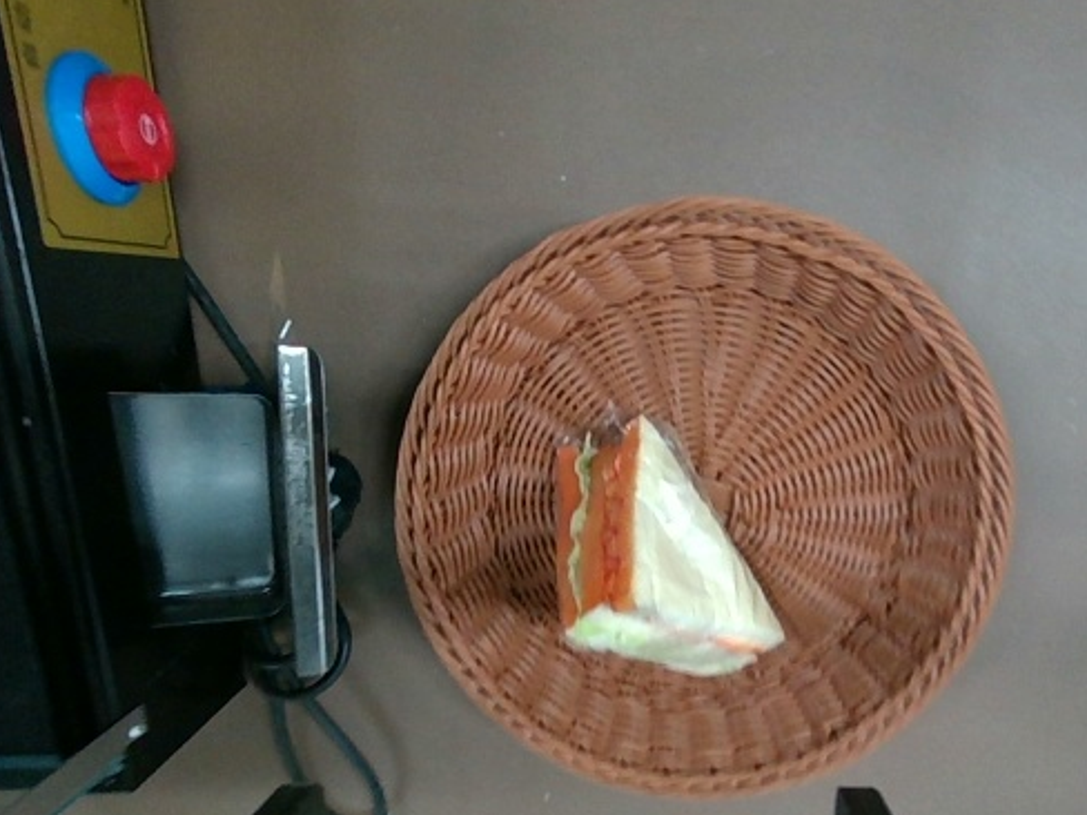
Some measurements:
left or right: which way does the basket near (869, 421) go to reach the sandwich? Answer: Left.
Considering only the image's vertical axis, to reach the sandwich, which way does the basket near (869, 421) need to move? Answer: Down.
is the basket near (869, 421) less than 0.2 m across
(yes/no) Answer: No.
